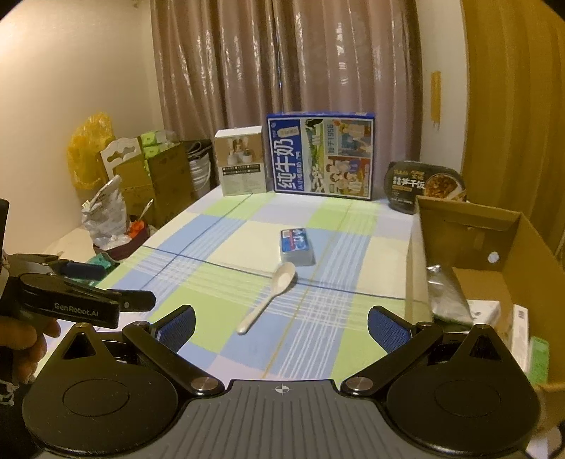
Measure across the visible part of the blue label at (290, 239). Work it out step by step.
Real size ≈ 4.9 cm
Endpoints: (281, 241), (307, 238)
Apparent size = sqrt((307 - 281)^2 + (241 - 238)^2) = 26 px
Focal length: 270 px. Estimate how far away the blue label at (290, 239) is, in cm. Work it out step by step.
Depth = focal length * real size / apparent size = 270 * 4.9 / 26 = 50.9 cm
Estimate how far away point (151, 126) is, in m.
1.792
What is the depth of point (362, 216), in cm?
60.3
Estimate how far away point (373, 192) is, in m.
0.710
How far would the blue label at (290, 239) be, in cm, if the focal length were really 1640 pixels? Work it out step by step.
Depth = focal length * real size / apparent size = 1640 * 4.9 / 26 = 309.1 cm
